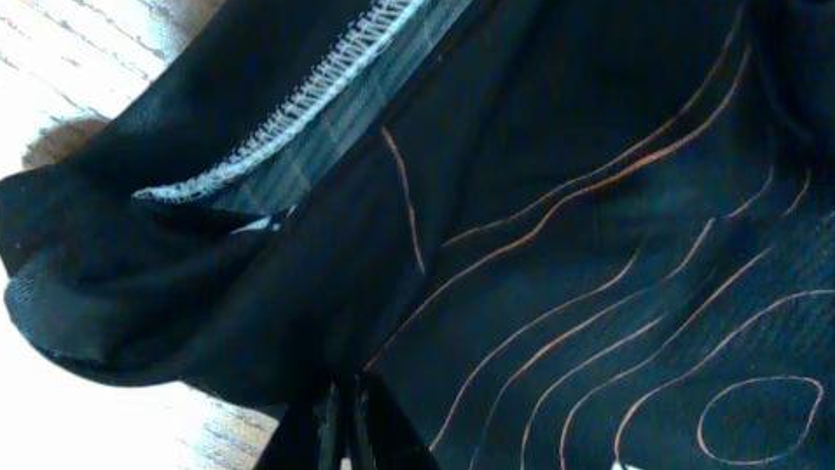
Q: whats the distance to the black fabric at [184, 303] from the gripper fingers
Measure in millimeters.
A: 31 millimeters.
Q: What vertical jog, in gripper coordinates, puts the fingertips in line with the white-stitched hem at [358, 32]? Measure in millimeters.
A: 58 millimeters up.
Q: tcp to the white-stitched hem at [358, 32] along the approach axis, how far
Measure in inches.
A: 0.5 inches.
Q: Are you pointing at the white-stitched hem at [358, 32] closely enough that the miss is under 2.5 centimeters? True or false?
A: False.
